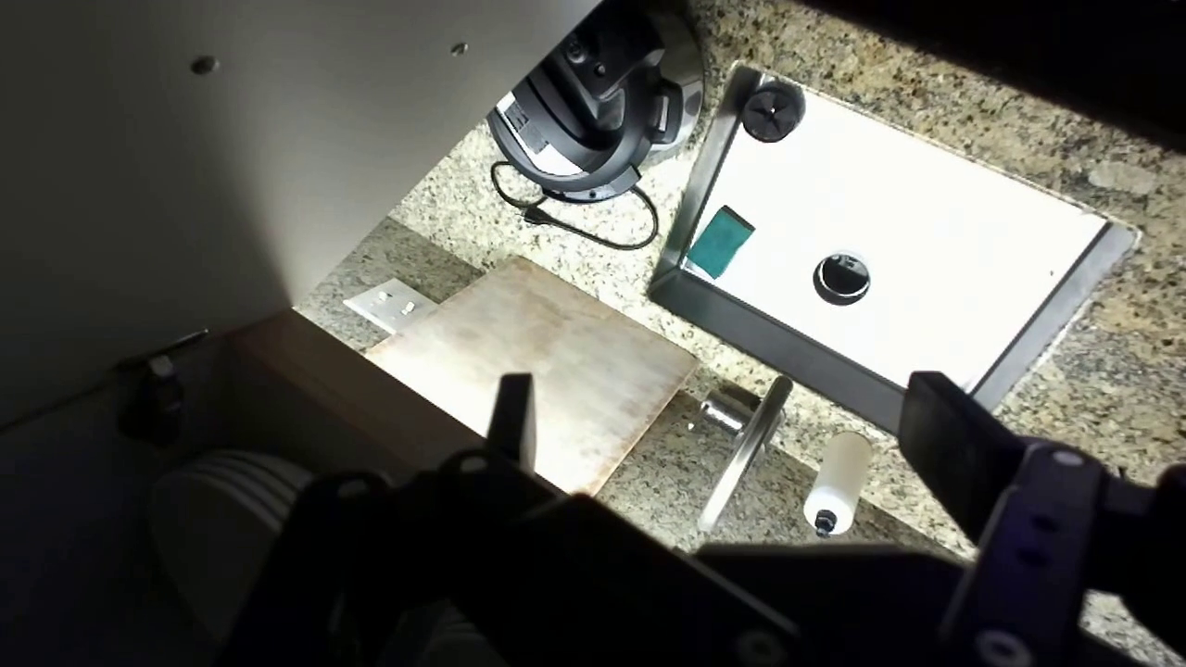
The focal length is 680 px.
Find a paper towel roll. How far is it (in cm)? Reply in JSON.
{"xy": [829, 508], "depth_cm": 92.8}
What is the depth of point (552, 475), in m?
0.884
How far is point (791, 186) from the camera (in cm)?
111.3
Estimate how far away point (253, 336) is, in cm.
55.6
